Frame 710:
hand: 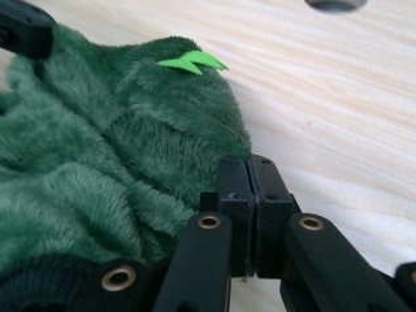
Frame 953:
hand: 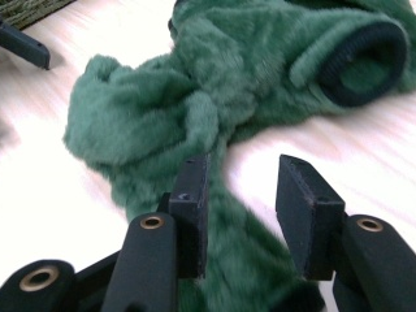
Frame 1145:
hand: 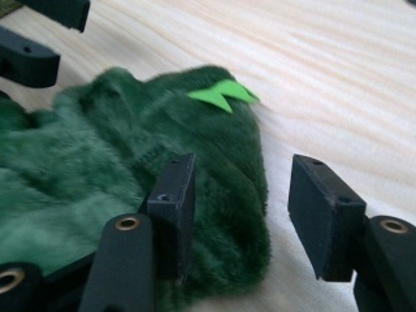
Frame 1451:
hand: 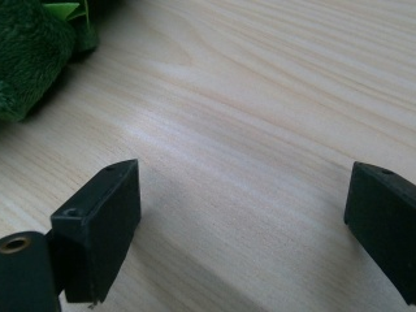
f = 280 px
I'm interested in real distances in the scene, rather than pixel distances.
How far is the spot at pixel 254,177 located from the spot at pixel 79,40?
About 0.109 m

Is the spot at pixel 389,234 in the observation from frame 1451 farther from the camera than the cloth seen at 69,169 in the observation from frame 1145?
No

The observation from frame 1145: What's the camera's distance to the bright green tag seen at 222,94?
About 0.126 m

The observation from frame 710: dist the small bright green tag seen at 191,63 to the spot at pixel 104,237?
About 0.084 m

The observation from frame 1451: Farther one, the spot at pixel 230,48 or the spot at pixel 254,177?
The spot at pixel 230,48

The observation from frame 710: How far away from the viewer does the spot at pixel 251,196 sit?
About 0.077 m

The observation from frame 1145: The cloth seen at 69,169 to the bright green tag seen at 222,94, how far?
About 0.071 m

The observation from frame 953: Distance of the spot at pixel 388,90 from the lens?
About 0.152 m

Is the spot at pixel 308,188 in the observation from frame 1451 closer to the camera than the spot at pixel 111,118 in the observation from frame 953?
Yes

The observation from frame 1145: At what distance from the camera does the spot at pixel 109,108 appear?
About 0.144 m

